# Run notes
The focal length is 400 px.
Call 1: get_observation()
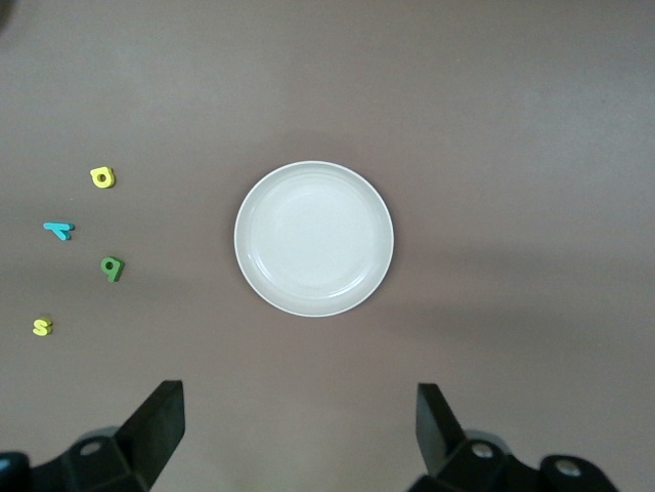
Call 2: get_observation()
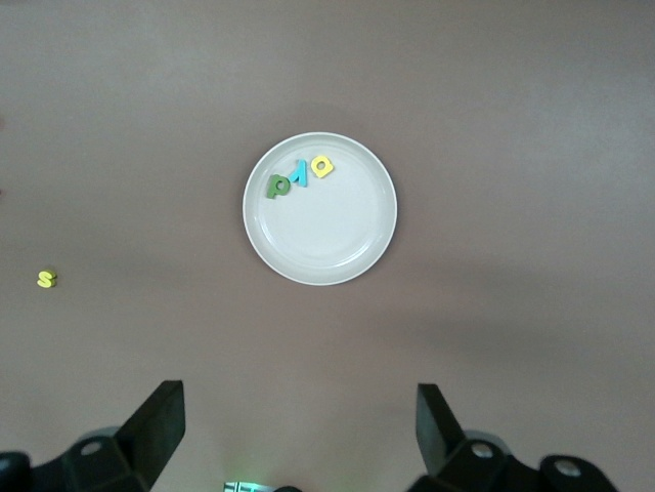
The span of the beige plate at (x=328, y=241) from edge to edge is 20 cm.
